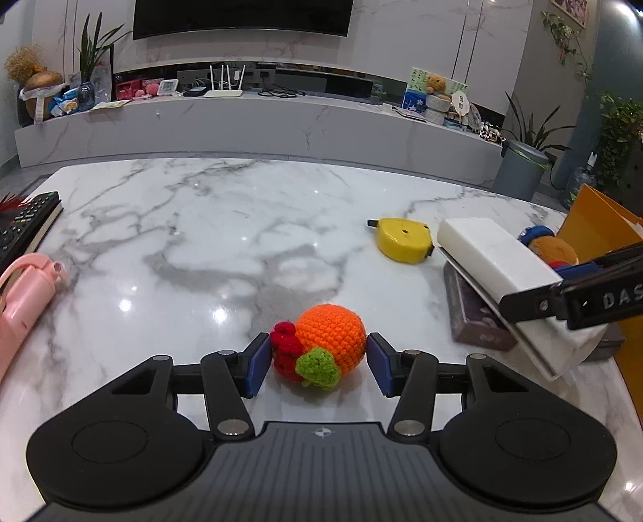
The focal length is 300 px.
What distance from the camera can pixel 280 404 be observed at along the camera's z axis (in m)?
0.149

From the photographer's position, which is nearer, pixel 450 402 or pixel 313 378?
pixel 313 378

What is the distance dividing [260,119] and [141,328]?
1423 mm

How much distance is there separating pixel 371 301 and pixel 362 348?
0.074 m

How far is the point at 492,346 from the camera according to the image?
0.193 m

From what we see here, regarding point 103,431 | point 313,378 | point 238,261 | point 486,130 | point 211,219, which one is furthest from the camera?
point 486,130

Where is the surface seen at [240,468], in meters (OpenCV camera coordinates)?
(-0.015, 0.037, 0.045)

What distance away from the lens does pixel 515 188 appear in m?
1.267

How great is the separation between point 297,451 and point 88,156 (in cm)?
202.0

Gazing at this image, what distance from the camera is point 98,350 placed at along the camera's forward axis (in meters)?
0.147

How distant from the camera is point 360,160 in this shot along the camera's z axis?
1.519 m

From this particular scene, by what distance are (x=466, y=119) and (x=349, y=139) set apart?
2.514ft

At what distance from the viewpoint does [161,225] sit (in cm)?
25.3

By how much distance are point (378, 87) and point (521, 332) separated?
5.768 ft

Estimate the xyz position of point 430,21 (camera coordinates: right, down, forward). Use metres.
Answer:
(0.612, -1.388, 1.172)

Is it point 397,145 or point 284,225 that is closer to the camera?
point 284,225

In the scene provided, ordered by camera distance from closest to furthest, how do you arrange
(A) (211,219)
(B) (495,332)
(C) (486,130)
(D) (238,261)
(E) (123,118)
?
(B) (495,332) < (D) (238,261) < (A) (211,219) < (E) (123,118) < (C) (486,130)

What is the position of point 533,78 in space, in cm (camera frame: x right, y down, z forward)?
(143.3, -128.0, 132.5)

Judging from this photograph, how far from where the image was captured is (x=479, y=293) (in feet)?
0.632

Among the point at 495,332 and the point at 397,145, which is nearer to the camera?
the point at 495,332

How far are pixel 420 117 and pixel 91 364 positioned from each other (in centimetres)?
172.9

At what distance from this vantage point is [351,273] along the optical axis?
0.784 ft

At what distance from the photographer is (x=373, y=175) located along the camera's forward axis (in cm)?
40.6
